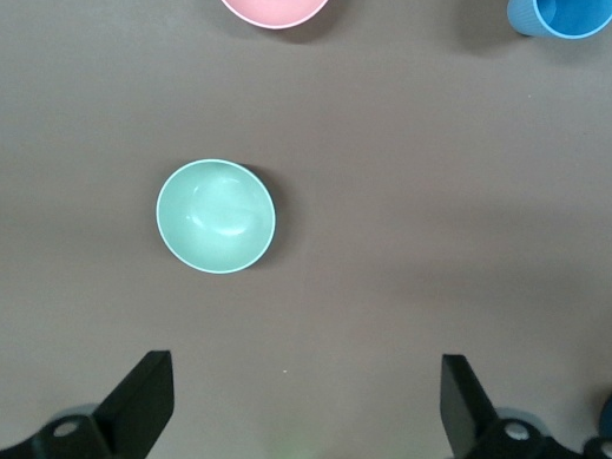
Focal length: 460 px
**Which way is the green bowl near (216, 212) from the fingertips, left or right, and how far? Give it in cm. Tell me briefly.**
From here, 14.1 cm to the left.

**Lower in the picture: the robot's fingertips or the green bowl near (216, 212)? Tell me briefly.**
The robot's fingertips are lower in the picture.

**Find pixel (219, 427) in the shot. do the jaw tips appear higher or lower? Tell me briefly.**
In the shot, the jaw tips appear higher than pixel (219, 427).

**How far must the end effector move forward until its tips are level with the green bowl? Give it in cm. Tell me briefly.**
About 40.7 cm along the axis.

